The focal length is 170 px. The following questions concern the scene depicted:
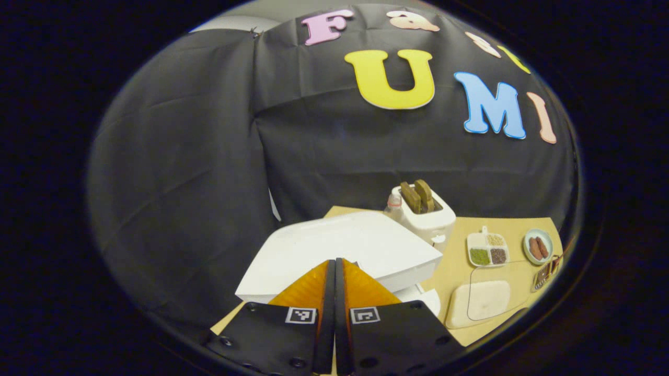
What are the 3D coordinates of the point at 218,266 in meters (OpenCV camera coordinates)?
(-0.569, 0.415, 0.588)

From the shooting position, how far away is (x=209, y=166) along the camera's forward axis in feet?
1.901

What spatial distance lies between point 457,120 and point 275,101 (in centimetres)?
82.2

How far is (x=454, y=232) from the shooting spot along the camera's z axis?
1.613 ft

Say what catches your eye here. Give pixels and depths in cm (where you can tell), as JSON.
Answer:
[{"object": "white toaster", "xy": [423, 219], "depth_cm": 37.2}, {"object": "small clear bottle", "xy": [395, 203]}, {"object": "white rice cooker", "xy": [345, 250]}, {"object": "wooden counter", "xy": [460, 271], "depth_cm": 32.7}]

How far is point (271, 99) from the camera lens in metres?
0.679

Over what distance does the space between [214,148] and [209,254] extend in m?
0.553

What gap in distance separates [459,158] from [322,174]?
0.626 metres

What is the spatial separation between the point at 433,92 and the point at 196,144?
97.7cm

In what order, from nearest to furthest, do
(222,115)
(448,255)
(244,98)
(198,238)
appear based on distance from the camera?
1. (448,255)
2. (198,238)
3. (222,115)
4. (244,98)

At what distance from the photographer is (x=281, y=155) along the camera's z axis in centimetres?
81.2

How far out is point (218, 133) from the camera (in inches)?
23.26

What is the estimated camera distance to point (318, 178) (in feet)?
2.654

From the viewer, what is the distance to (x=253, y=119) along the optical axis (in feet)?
2.459

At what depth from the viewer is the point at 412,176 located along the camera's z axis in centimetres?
65.2

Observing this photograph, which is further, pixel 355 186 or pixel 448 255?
pixel 355 186

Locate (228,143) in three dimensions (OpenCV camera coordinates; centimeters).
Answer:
(-51.0, -26.2, 64.9)

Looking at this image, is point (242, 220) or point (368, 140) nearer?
point (368, 140)
